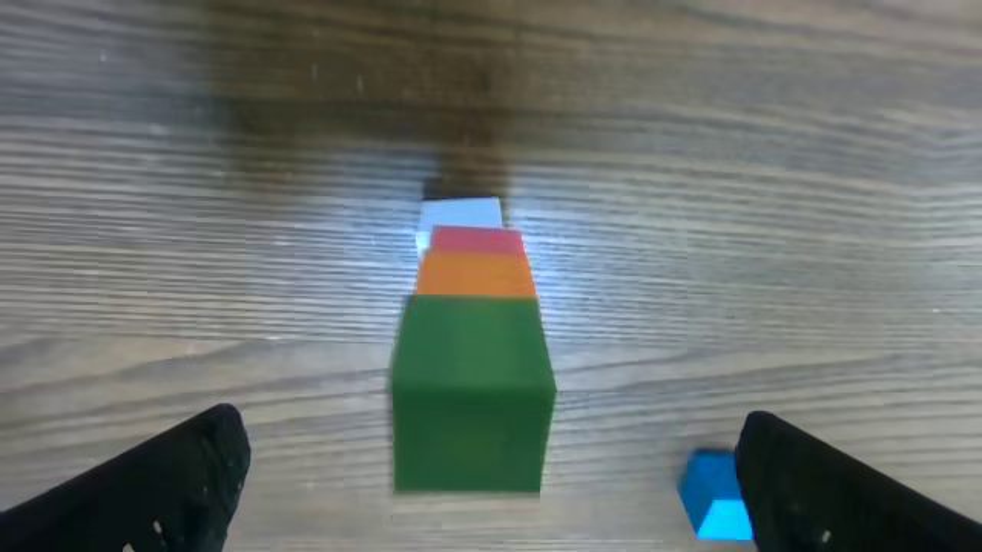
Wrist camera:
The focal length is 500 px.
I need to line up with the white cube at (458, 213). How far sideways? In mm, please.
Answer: 12 mm left
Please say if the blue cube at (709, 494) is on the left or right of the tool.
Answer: Right
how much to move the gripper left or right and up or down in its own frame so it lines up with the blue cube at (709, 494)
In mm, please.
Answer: 93 mm right / 109 mm down
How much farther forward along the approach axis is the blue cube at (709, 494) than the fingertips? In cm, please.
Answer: 7.4 cm
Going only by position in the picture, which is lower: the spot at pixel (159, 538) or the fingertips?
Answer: The spot at pixel (159, 538)
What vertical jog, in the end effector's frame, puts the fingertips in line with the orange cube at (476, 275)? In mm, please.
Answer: 24 mm up
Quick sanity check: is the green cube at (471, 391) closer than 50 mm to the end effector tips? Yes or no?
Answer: Yes
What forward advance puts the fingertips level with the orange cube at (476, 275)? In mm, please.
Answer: 23 mm
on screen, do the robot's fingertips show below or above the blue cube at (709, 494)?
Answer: Above
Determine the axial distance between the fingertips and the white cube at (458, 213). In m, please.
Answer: 0.084 m
